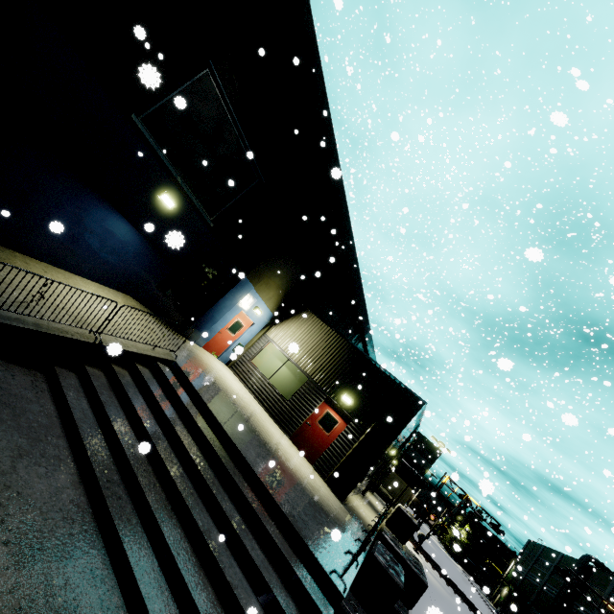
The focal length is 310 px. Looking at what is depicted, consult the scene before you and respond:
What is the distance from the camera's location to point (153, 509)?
16.0ft

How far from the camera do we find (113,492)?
16.0 ft

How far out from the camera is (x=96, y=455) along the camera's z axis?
5223 mm

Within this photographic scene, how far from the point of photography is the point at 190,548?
4.89 m

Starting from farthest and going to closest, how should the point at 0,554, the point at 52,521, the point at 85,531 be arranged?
the point at 85,531 → the point at 52,521 → the point at 0,554

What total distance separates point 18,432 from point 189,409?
10.3 feet

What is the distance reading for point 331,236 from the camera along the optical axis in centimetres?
1592

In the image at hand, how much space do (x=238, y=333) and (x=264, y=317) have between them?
1544 mm

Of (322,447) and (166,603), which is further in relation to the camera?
(322,447)

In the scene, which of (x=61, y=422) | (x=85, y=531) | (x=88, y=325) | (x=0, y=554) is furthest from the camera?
(x=88, y=325)

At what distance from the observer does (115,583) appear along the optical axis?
13.2ft

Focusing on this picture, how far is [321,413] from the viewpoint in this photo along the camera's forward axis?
13609 mm

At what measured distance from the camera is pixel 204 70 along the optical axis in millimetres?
8422

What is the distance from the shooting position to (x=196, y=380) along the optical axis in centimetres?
873

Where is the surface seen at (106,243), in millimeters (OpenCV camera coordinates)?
(-5895, -1880, 9047)

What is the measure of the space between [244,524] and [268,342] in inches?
417

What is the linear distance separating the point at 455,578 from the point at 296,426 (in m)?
52.0

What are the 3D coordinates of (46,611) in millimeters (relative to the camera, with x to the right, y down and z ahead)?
(-2728, 3190, 3215)

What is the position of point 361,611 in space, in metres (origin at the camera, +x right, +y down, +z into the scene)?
(1.20, 6.72, 6.77)

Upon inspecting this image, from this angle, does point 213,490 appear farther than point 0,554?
Yes

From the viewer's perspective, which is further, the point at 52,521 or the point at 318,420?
the point at 318,420

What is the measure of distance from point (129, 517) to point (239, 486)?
2005mm

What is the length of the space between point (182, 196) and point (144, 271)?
9.34 feet
